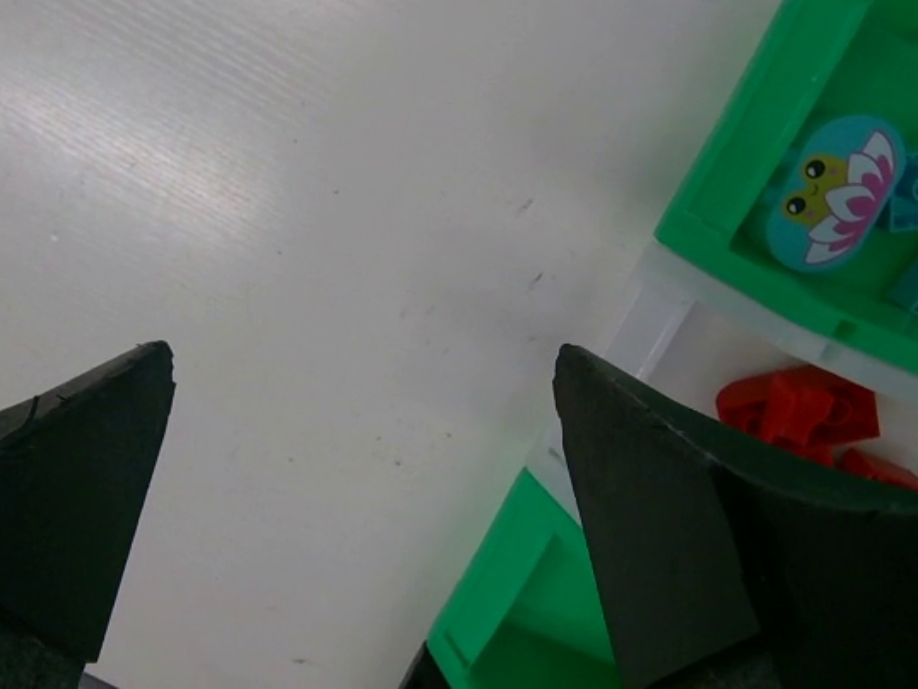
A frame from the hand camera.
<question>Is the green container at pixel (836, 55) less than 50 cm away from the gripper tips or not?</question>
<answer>Yes.</answer>
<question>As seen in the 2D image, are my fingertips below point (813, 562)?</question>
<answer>No.</answer>
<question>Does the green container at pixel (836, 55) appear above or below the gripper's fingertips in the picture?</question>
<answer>Above.</answer>
